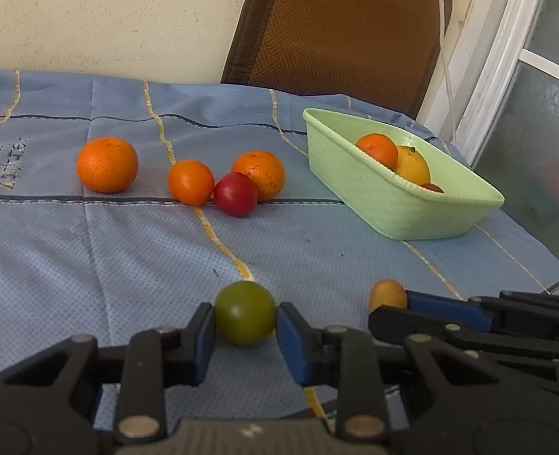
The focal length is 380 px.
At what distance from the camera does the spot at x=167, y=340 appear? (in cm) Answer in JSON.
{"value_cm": 10.2}
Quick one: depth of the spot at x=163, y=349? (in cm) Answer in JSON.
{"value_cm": 10.1}
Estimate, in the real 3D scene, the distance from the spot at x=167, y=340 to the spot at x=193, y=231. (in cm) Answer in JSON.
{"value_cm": 12.5}
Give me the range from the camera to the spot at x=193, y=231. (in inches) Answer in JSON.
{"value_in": 8.7}
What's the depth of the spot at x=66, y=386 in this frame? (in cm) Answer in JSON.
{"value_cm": 6.6}
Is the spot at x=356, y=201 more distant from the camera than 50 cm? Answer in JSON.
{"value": false}
